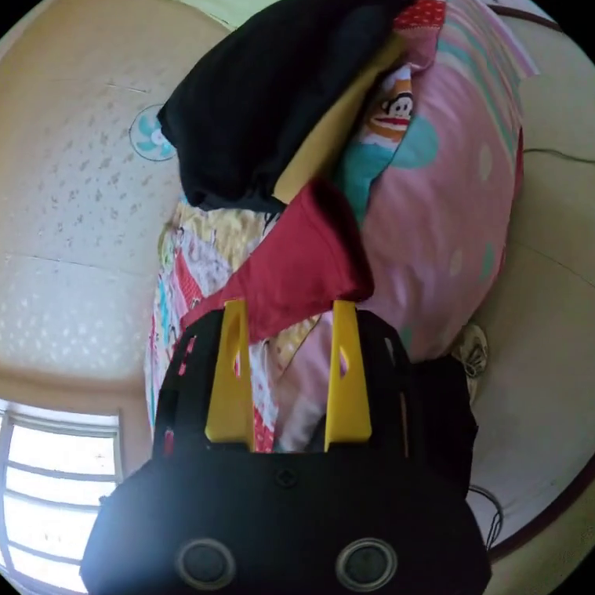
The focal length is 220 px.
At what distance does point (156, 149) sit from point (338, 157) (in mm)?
1368

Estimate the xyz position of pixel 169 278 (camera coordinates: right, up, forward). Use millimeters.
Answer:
(-696, 110, 1082)

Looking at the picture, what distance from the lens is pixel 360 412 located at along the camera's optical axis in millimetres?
64

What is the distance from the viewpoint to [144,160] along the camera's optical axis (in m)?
1.108

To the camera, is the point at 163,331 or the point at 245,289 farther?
the point at 163,331

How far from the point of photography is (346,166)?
18.6 centimetres

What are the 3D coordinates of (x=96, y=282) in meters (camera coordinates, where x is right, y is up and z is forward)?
(-1.515, 0.137, 1.248)

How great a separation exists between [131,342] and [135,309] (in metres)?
0.336

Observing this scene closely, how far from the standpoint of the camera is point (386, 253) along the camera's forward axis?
0.573 feet

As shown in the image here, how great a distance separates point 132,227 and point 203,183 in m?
1.587

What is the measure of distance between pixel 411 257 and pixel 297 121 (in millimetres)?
149

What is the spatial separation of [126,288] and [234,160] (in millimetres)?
1777

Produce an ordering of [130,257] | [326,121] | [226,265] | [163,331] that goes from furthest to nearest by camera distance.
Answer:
1. [130,257]
2. [163,331]
3. [226,265]
4. [326,121]

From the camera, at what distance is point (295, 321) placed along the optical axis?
0.715 ft

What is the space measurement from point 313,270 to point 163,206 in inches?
63.54

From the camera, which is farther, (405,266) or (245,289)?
(245,289)

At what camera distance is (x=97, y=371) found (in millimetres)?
1473

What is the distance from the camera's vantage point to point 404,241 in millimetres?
171

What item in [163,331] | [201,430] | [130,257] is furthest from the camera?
[130,257]

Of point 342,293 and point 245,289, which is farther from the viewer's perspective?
point 245,289

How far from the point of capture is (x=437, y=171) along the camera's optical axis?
0.152 meters

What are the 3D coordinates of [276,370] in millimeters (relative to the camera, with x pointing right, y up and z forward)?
(-22, -77, 224)

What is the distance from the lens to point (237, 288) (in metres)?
0.325
